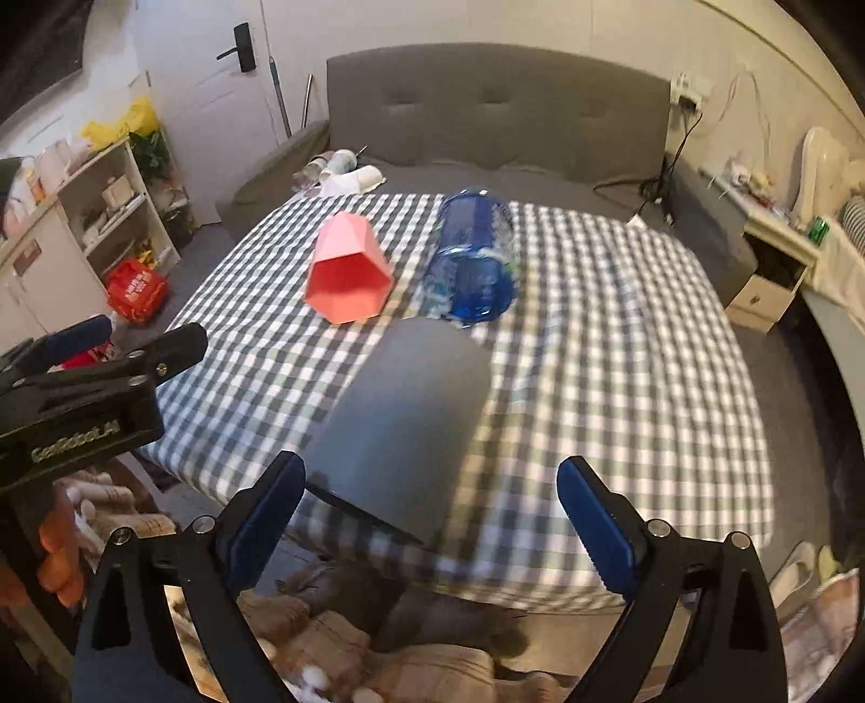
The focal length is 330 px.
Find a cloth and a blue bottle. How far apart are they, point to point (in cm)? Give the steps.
Cloth: pixel (617, 355), depth: about 22.9 cm
Blue bottle: pixel (470, 284), depth: about 22.7 cm
Offset in the image plane: about 12.5 cm
Depth offset = 22.9 - 22.7 = 0.2 cm
Distance = sqrt(offset in the image plane^2 + depth offset^2) = sqrt(12.5^2 + 0.2^2) = 12.5 cm
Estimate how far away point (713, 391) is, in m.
0.201
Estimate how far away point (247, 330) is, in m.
0.263
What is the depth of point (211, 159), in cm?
121.3
